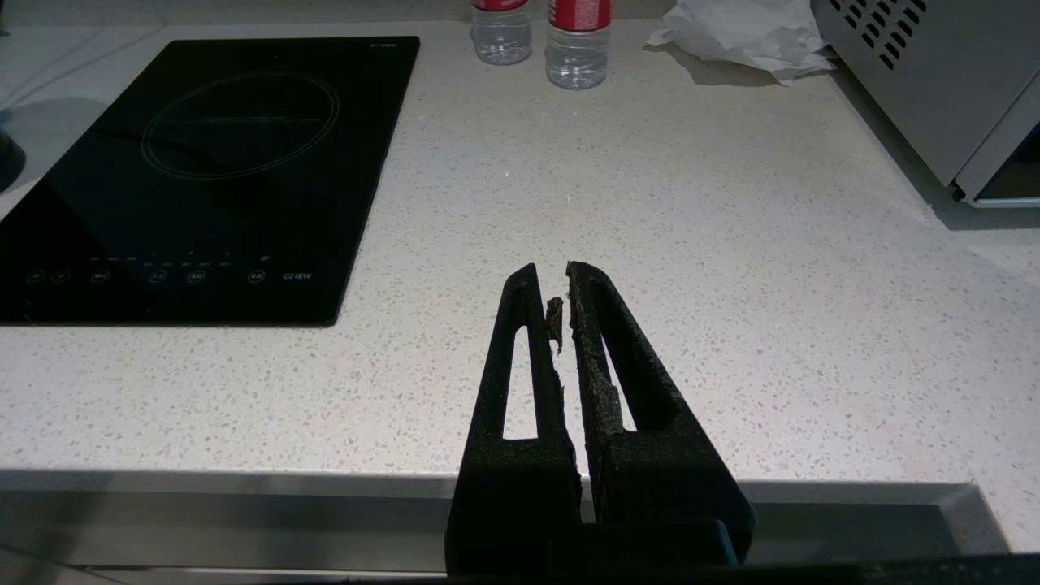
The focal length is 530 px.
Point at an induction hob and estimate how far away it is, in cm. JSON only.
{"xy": [189, 222], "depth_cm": 41.6}
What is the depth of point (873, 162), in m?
0.454
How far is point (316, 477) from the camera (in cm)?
29.3
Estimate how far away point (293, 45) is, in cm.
60.2
